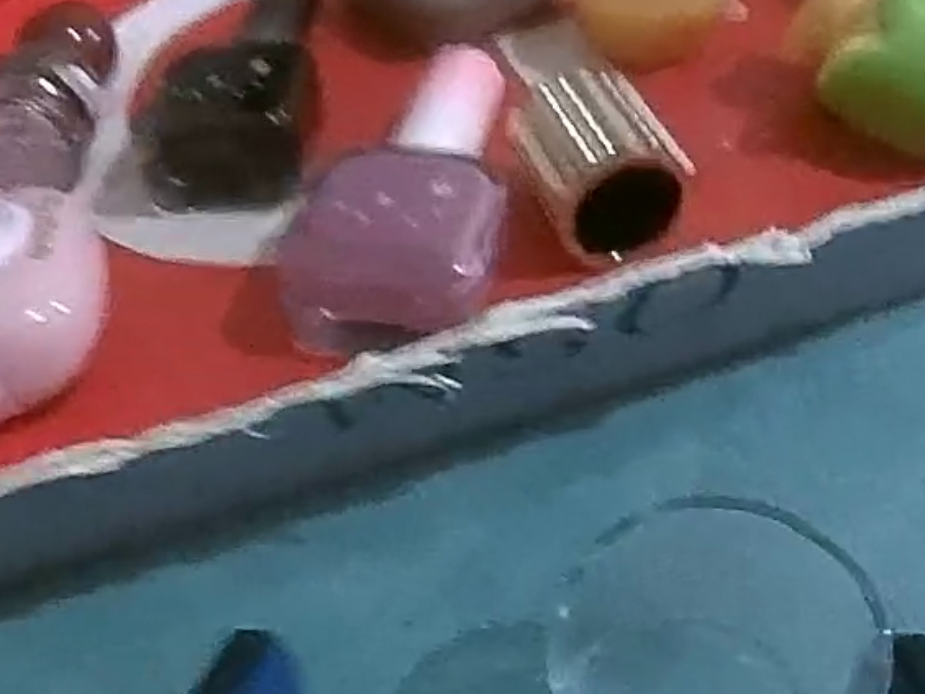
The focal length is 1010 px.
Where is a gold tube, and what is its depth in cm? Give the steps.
Location: (594, 146)
Endpoints: (525, 169), (644, 102)
Apparent size = sqrt((644 - 525)**2 + (169 - 102)**2) = 137 px
Physical size ~ 2.5 cm
Depth = focal length * physical size / apparent size = 1010 * 2.5 / 137 = 18.4 cm
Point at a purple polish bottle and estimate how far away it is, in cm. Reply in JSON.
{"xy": [402, 210], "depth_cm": 16.3}
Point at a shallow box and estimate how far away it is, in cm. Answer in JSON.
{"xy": [422, 391], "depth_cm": 12.7}
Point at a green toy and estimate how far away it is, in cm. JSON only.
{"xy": [909, 56], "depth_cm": 18.8}
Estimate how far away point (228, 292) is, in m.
0.179
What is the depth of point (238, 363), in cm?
16.7
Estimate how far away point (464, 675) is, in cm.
13.7
